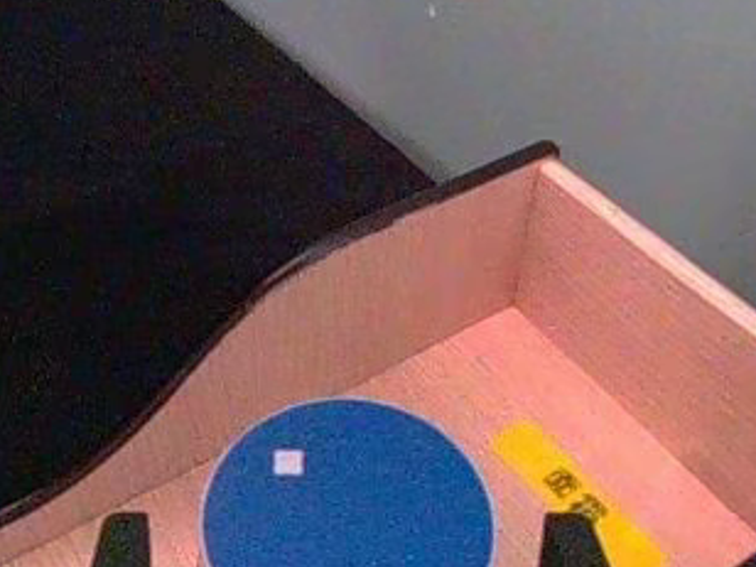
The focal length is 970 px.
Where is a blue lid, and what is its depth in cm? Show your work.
Pixel: (347, 519)
Edge pixels: (202, 530), (492, 530)
Span in the image = 492 − 202 = 290 px
Actual span ≈ 5.0 cm
Depth = focal length × actual span / span in the image = 970 × 5.0 / 290 = 16.7 cm
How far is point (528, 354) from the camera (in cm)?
27.3
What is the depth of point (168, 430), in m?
0.233
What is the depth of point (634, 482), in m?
0.242
